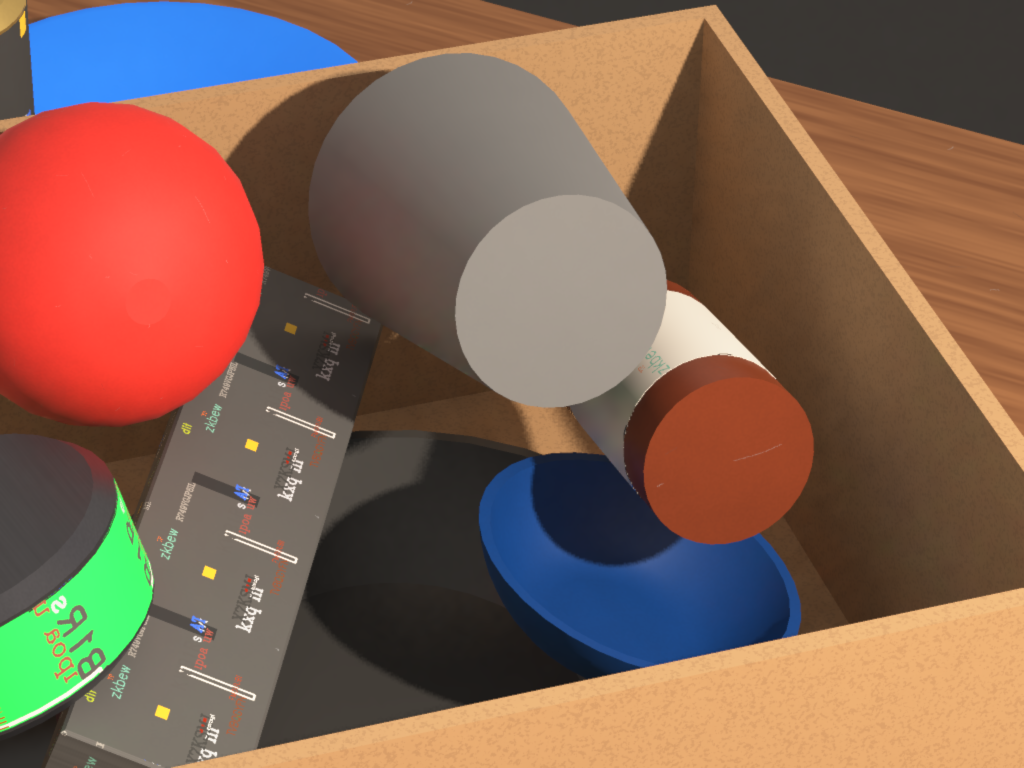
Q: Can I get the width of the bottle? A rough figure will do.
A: 2 inches
